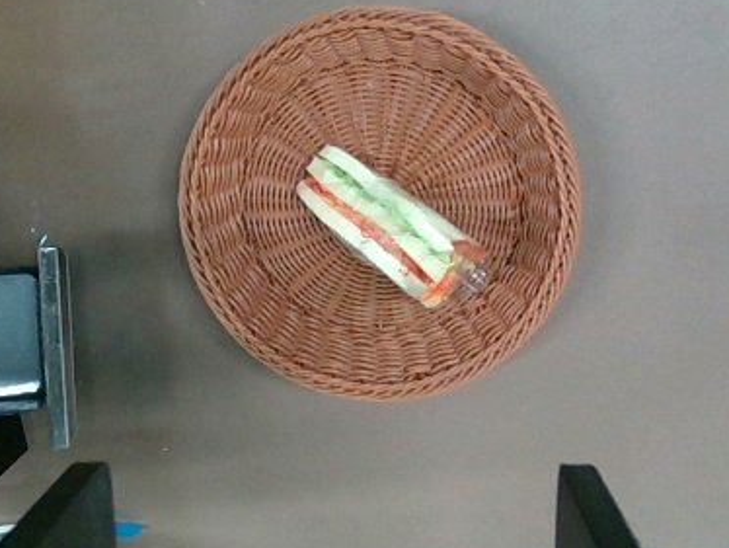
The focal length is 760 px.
Q1. Do you see a sandwich anywhere? Return a boolean.
A1. true

